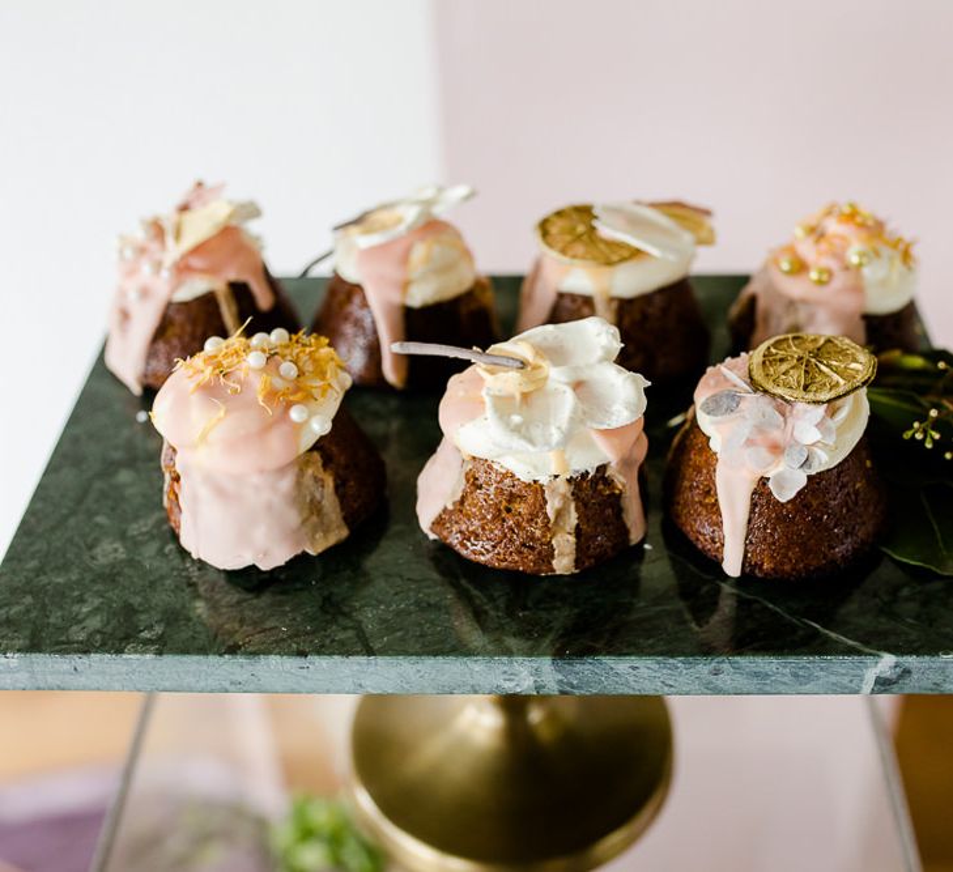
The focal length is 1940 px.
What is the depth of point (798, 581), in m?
0.547
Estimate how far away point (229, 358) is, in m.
0.550
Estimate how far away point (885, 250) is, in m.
0.607
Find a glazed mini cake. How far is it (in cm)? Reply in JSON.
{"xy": [540, 454], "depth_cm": 53.3}
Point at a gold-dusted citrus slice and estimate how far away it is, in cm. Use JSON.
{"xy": [811, 368], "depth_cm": 53.2}
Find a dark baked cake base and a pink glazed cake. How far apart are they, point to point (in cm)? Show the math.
Dark baked cake base: at (335, 459), depth ≈ 56.3 cm
Pink glazed cake: at (264, 451), depth ≈ 54.1 cm
Gap across the image ≈ 1.8 cm
Depth gap = 56.3 - 54.1 = 2.2 cm
Distance = √(gap across the image² + depth gap²) = √(1.8² + 2.2²) = 2.8 cm
